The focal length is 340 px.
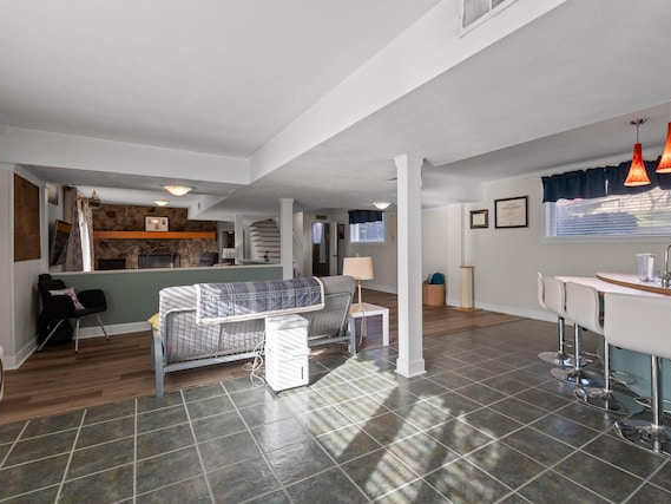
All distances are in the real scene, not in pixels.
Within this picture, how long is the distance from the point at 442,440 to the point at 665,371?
1750mm

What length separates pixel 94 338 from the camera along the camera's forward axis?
4.70 meters

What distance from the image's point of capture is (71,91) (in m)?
2.69

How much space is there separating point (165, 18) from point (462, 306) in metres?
5.95

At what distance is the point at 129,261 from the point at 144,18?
387 inches

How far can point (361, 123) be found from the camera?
94.4 inches

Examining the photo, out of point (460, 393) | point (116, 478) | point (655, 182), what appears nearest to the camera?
point (116, 478)

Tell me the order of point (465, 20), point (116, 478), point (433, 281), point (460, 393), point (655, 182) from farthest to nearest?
point (433, 281) > point (655, 182) > point (460, 393) > point (116, 478) > point (465, 20)

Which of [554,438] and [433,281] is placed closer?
[554,438]

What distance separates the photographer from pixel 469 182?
5.89 m

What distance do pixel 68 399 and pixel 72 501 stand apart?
143cm

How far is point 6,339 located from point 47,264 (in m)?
1.49

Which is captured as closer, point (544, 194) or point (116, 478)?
point (116, 478)

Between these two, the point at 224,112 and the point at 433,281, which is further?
the point at 433,281

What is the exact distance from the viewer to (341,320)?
3613 millimetres

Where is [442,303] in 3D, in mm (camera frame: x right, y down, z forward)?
(2164, 1039, 6790)

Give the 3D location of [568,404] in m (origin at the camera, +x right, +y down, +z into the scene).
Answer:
(1.77, 1.15, 2.52)

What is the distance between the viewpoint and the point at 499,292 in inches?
232

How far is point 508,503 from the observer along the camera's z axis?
157 cm

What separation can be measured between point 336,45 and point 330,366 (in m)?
2.75

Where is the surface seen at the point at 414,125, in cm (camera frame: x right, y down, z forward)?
(57, -90, 243)

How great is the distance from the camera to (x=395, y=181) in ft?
14.7

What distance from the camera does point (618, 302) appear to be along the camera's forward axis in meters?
2.03
